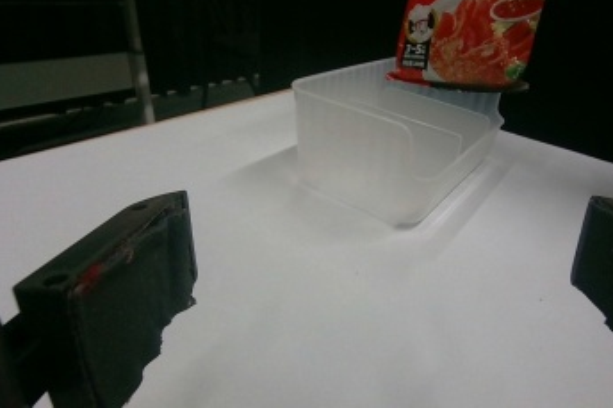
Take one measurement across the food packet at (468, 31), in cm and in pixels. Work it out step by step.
True span ≈ 14.2 cm
Edge pixels: (403, 25), (534, 38)
Span in the image = sqrt((534 - 403)^2 + (38 - 25)^2) = 132 px
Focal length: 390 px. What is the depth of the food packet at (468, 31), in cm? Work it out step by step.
Distance from the camera = focal length * true span / span in the image = 390 * 14.2 / 132 = 42.0 cm
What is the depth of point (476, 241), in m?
0.32
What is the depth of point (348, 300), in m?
0.25
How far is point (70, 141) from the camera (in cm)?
173.7
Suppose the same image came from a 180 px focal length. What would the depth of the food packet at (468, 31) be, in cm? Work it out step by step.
Distance from the camera = focal length * true span / span in the image = 180 * 14.2 / 132 = 19.4 cm
